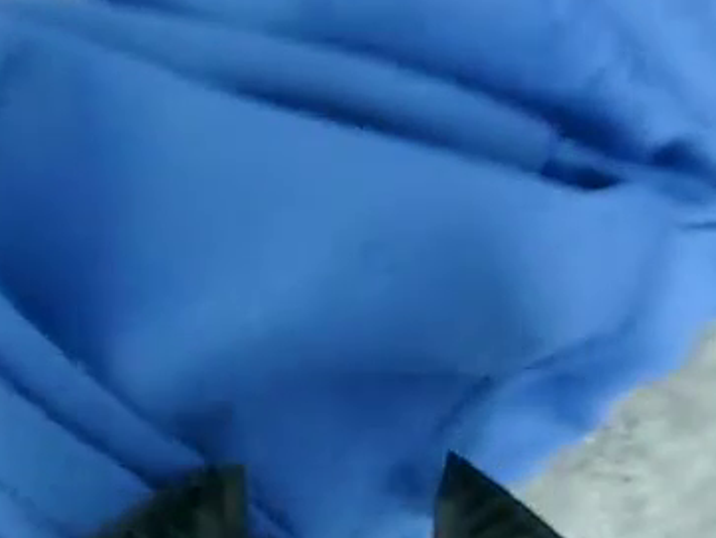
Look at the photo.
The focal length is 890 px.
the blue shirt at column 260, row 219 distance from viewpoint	4.9 in
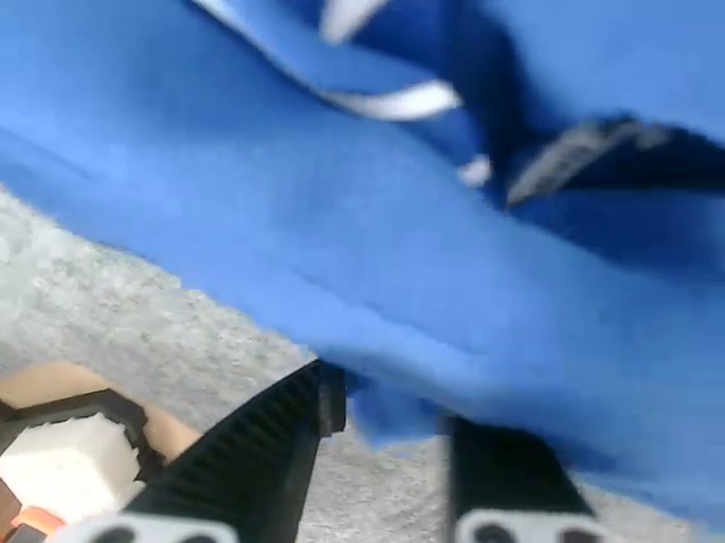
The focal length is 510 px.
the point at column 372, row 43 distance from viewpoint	3.1 in
